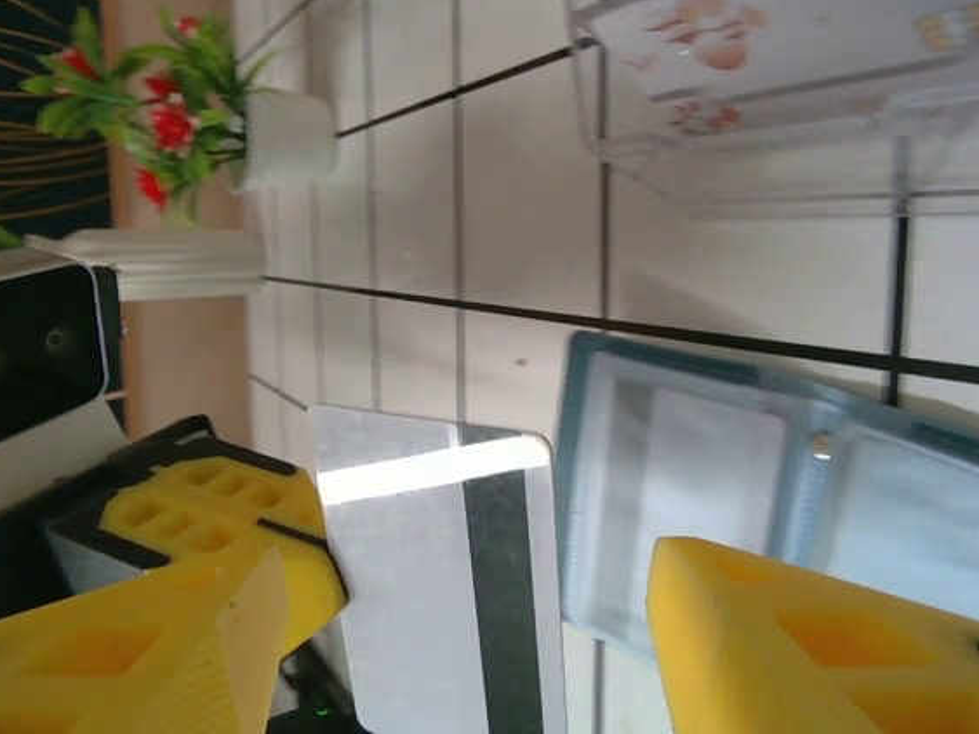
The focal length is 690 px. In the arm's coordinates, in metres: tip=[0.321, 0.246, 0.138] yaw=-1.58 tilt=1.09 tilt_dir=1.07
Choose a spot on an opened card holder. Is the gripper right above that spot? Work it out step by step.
Opened card holder: at (715, 489)
Going straight down, the gripper lands at: (909, 462)
Gap right in the picture ≈ -0.049 m
Gap up in the picture ≈ -0.016 m
Picture right, in the arm's axes = (cos(yaw), sin(yaw)) = (cos(-1.58), sin(-1.58)) = (-0.009, -1.000)
Picture up, in the arm's axes = (-sin(yaw), cos(yaw)) = (1.000, -0.009)
Move = gap right × picture right + gap up × picture up = -0.049 × (-0.009, -1.000) + (-0.016) × (1.000, -0.009) = (-0.016, 0.049) m
New position = tip + move = (0.321, 0.246) + (-0.016, 0.049) = (0.305, 0.295) m
Length of the move = √((-0.016)² + 0.049²) = 0.052 m
Lined up (within 0.02 m)? 0.052 ≥ 0.02, so no
